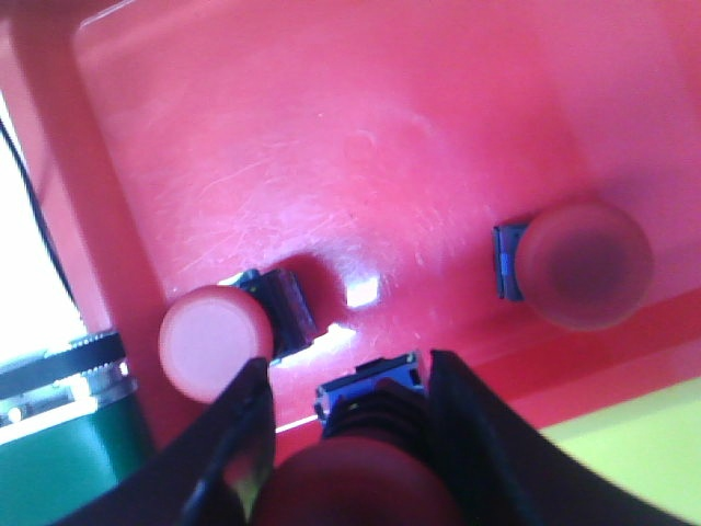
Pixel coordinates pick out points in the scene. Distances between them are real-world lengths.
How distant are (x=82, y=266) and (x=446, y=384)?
19.2 cm

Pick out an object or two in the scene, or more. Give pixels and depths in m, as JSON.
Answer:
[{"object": "red tray", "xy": [330, 132], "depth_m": 0.248}, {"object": "yellow tray", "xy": [647, 437], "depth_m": 0.231}, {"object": "red button", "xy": [362, 488], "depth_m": 0.077}, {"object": "light", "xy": [213, 341], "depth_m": 0.177}]

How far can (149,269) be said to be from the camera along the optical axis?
26.0 cm

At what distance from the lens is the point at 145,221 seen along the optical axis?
262 millimetres

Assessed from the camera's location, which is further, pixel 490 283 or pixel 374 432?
pixel 490 283

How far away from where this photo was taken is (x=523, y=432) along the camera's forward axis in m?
0.08

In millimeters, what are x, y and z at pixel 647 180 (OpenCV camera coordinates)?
(125, -29, 227)

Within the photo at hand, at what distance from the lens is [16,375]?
0.20 meters

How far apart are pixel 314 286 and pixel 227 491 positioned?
17.8 cm

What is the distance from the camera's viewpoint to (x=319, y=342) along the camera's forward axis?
0.821 ft

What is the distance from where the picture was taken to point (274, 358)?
209mm

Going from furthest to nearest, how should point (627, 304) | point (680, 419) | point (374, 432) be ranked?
point (680, 419) > point (627, 304) > point (374, 432)

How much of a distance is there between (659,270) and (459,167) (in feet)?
0.31

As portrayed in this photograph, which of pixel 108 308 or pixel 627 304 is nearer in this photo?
pixel 627 304

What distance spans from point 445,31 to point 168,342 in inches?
6.86

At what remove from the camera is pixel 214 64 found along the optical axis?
25.6 centimetres

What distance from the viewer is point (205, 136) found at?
0.844 ft

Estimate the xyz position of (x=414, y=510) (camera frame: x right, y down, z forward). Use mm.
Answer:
(9, 36, 76)
